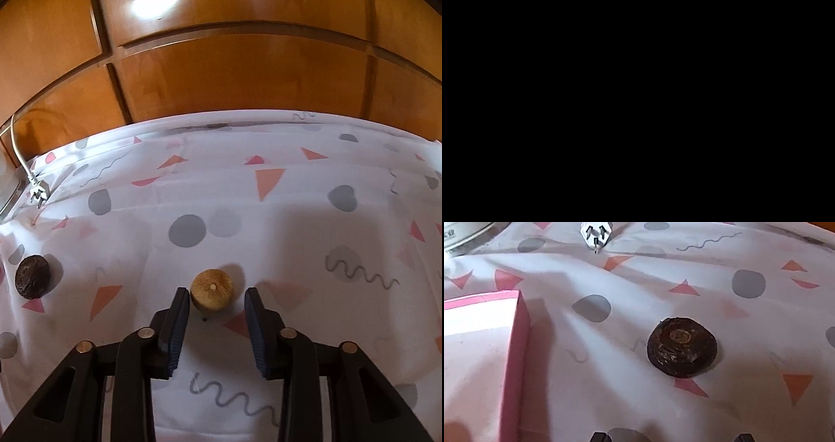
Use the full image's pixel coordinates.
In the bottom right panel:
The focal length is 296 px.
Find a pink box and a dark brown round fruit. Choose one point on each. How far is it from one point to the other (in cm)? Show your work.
Pink box: at (516, 373), depth ≈ 15.7 cm
Dark brown round fruit: at (682, 346), depth ≈ 18.2 cm
Difference across the image ≈ 10.0 cm
Depth difference = 18.2 - 15.7 = 2.5 cm
Total distance = sqrt(difference across the image^2 + depth difference^2) = sqrt(10.0^2 + 2.5^2) = 10.3 cm
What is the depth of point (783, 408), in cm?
19.0
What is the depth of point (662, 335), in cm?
18.4
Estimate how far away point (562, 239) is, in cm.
28.7
